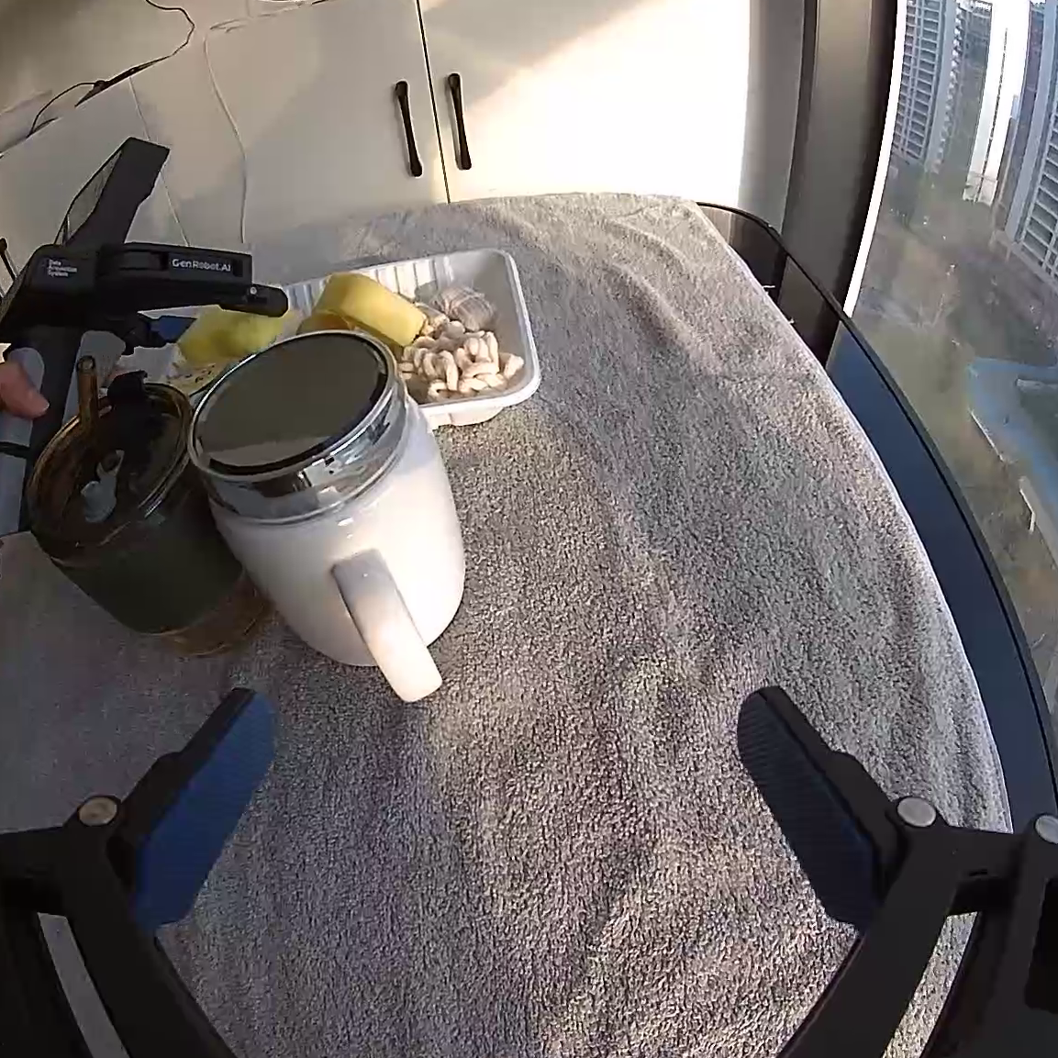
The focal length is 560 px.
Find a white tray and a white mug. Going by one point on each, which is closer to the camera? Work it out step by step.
White tray: pixel (490, 273), depth ≈ 39.8 cm
White mug: pixel (321, 468), depth ≈ 15.4 cm
Comparison: 15.4 < 39.8
Closer to the camera: white mug
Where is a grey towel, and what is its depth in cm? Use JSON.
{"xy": [540, 861], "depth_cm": 18.2}
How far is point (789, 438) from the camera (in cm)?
29.4
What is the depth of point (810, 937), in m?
0.146
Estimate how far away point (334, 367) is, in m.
0.174
